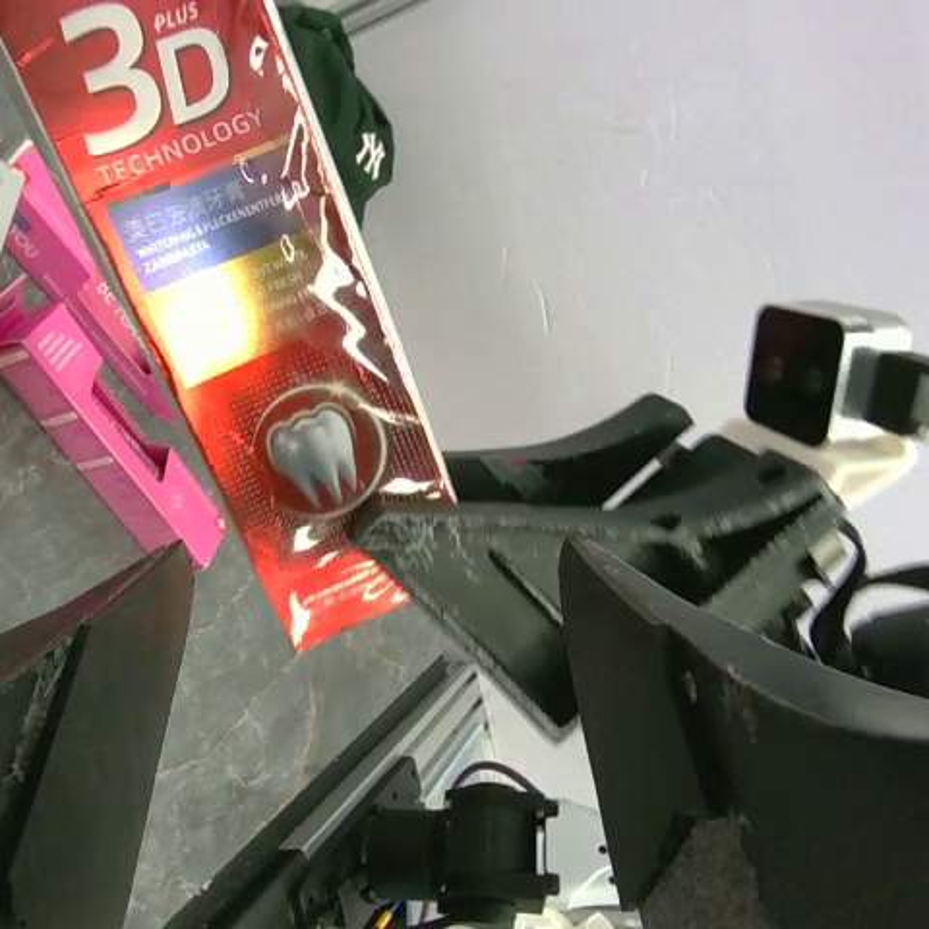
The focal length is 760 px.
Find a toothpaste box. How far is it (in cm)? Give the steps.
Position in the image: (180, 140)
Edge pixels: (140, 323), (354, 227)
Size in pixels = sqrt((354 - 140)^2 + (323 - 227)^2) = 235 px
Actual size: about 5.5 cm
Depth = focal length * actual size / size in pixels = 760 * 5.5 / 235 = 17.8 cm
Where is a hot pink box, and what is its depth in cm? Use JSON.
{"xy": [47, 357], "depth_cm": 36.2}
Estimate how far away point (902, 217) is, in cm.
64.9
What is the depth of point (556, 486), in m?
0.244
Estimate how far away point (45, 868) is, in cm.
8.5
